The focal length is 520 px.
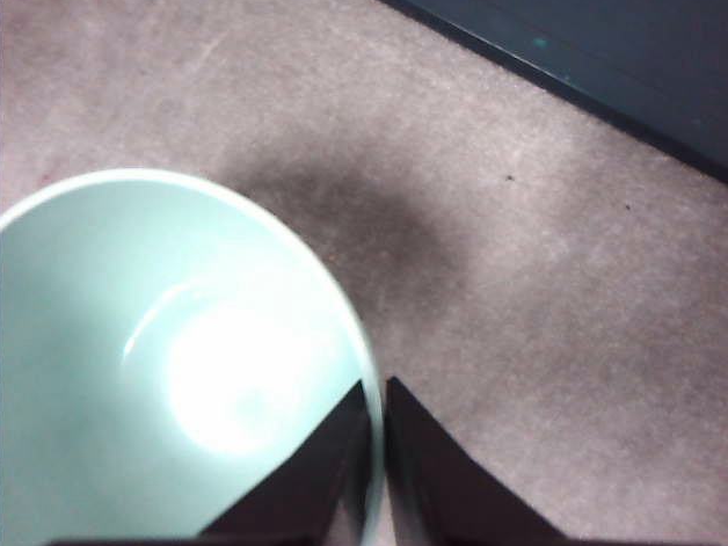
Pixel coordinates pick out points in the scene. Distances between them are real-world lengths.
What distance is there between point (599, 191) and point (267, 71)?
0.112 m

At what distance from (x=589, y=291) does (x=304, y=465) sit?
4.10 inches

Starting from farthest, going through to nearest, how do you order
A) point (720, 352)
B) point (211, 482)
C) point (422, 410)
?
1. point (211, 482)
2. point (720, 352)
3. point (422, 410)

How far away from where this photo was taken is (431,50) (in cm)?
16.4

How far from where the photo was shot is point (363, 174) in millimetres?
167

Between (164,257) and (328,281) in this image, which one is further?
(164,257)

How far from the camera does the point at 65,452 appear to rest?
0.158 metres

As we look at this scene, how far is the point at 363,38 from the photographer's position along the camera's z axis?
0.553 ft

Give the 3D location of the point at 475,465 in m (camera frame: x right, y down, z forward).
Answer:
(0.018, 0.030, 0.082)

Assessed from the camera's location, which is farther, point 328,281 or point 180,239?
point 180,239

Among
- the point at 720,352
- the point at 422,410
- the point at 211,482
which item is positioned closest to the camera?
the point at 422,410

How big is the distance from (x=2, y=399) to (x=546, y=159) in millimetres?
170

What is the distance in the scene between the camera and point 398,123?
165 millimetres

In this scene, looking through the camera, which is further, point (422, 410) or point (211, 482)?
point (211, 482)

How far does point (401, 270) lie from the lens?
16.3cm

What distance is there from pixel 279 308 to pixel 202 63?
89 millimetres

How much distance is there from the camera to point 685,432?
0.145 m

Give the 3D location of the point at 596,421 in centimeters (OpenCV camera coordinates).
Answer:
(6.7, 4.3, 15.0)

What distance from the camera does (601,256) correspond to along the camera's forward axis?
0.495 feet

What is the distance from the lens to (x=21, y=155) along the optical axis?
193mm

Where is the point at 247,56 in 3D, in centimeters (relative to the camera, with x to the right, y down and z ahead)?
(-3.9, -7.3, 17.7)

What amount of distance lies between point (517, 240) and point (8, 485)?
158mm

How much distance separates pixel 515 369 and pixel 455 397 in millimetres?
20
